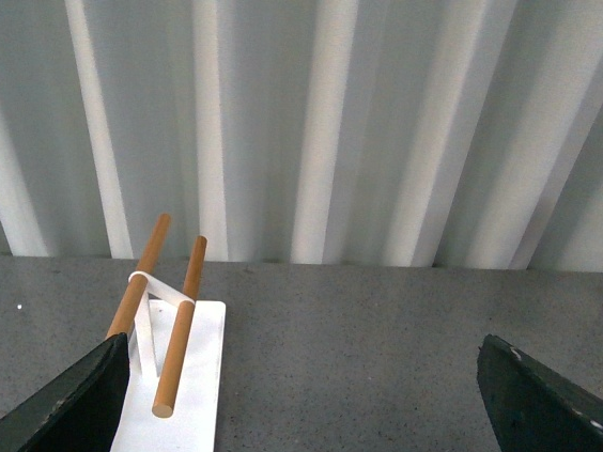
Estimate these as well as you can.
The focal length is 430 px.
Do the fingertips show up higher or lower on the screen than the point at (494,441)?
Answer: The fingertips are higher in the frame.
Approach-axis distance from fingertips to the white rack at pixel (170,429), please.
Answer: The white rack at pixel (170,429) is 19.8 centimetres ahead.
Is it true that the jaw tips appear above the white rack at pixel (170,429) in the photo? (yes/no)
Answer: Yes.
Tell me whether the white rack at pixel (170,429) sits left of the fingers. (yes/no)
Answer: Yes
